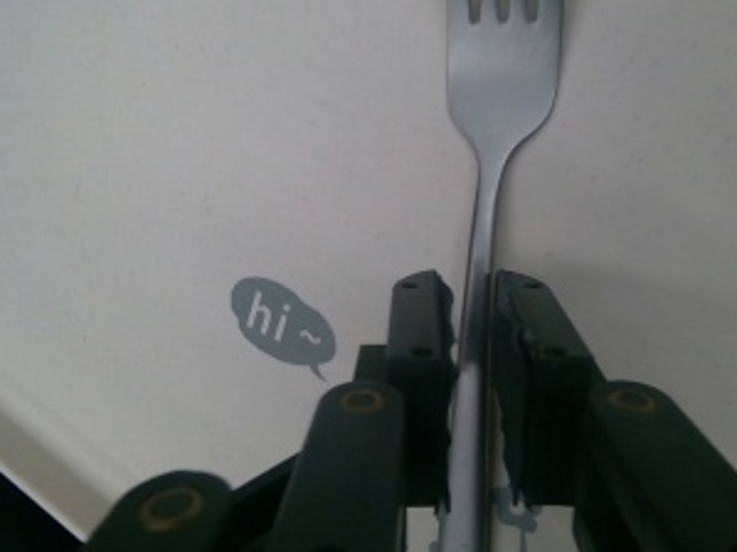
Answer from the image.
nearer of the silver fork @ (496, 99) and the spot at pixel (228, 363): silver fork @ (496, 99)
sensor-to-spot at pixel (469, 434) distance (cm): 9.8
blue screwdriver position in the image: Blue screwdriver not found
